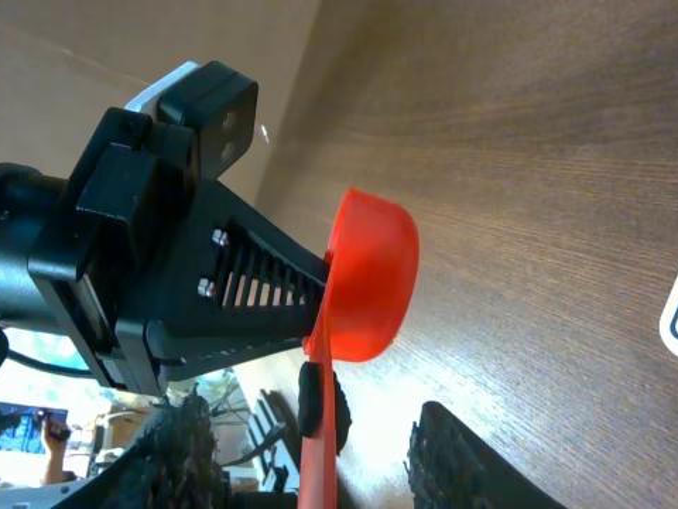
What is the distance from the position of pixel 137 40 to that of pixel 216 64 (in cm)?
65.1

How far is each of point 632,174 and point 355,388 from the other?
27.4 cm

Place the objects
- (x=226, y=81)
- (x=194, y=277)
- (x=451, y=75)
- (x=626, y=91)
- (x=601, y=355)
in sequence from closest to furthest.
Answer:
(x=194, y=277) < (x=226, y=81) < (x=601, y=355) < (x=626, y=91) < (x=451, y=75)

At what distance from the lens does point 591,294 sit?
0.808 ft

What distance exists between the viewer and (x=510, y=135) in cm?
32.8

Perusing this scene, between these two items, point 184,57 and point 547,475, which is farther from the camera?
point 184,57

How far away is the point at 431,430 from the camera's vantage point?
0.276 ft

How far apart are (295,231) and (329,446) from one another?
1.804 feet

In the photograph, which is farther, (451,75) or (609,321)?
(451,75)

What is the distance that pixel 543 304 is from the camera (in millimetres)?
270

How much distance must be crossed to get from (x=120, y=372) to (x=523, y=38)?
0.346 metres

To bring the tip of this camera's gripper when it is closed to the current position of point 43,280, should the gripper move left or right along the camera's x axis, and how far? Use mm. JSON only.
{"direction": "left", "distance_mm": 72}

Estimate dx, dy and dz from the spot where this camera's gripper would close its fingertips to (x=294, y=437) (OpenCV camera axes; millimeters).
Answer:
(-42, 154, 375)

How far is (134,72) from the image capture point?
2.428 feet

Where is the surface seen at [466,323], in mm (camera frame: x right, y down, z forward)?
(87, 47, 318)

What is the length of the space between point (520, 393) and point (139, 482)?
250mm

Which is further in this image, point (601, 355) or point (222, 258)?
point (601, 355)

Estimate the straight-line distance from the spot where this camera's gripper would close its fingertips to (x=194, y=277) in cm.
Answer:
7.6

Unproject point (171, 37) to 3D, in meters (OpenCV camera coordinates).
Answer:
(-0.280, -0.362, 0.749)

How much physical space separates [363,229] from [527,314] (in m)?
0.172

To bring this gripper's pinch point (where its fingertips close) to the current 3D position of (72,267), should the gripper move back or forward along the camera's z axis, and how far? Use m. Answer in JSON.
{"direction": "forward", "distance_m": 0.018}

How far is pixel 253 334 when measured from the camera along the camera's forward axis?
0.502 feet

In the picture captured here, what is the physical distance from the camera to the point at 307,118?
725mm

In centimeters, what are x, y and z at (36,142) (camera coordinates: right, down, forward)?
(-48.6, -18.0, 70.8)

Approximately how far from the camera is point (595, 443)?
0.738 feet

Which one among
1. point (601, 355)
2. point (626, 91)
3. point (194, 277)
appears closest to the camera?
point (194, 277)

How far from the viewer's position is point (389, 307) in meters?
0.147
